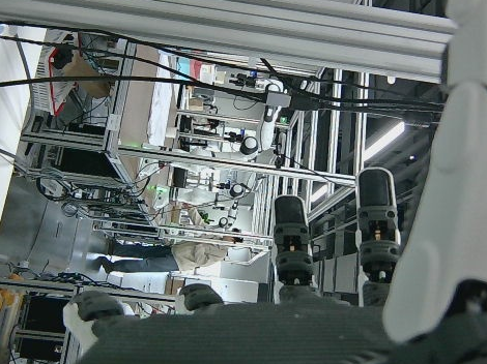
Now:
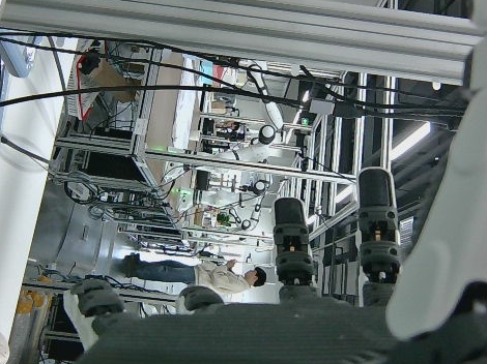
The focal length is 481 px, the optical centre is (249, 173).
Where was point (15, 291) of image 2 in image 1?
out of view
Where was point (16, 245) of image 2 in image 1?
out of view
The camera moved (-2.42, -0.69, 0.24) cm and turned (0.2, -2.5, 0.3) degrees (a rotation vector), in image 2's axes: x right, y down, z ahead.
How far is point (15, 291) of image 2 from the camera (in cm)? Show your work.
In image 1: out of view, so can't triangulate
Estimated depth ≈ 107.6 cm
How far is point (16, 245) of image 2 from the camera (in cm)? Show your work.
In image 1: out of view, so can't triangulate
Estimated depth ≈ 104.3 cm
